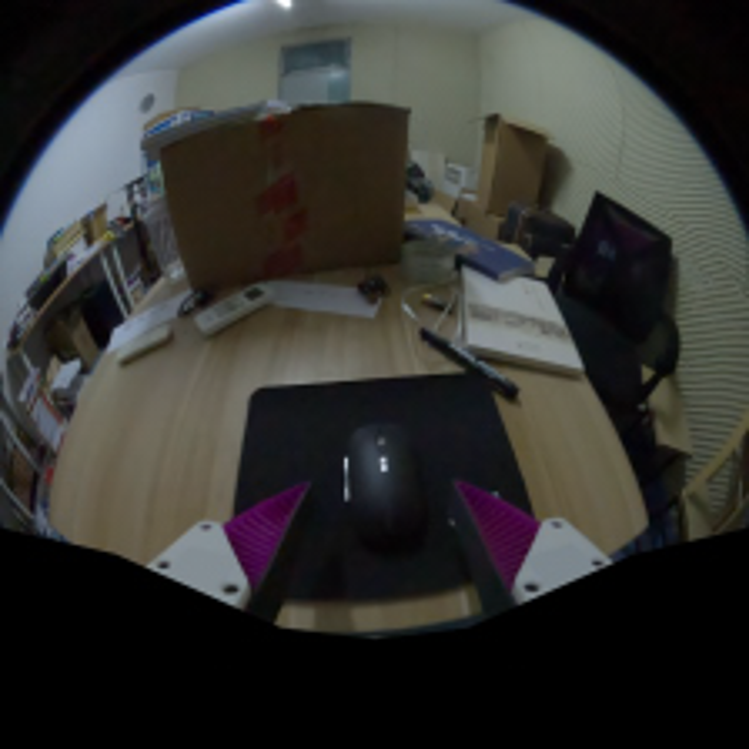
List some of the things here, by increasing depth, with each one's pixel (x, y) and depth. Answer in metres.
1. black computer mouse: [386, 499]; 0.184 m
2. black mouse pad: [299, 433]; 0.263 m
3. black pen: [449, 349]; 0.338 m
4. white book: [519, 319]; 0.381 m
5. cardboard box: [309, 188]; 0.383 m
6. clear plastic container: [155, 215]; 0.393 m
7. white remote control: [239, 305]; 0.400 m
8. white paper sheet: [349, 302]; 0.429 m
9. white paper sheet: [162, 312]; 0.437 m
10. clear plastic container: [422, 262]; 0.441 m
11. blue book: [493, 259]; 0.504 m
12. cardboard box: [513, 152]; 1.324 m
13. cardboard box: [469, 212]; 2.006 m

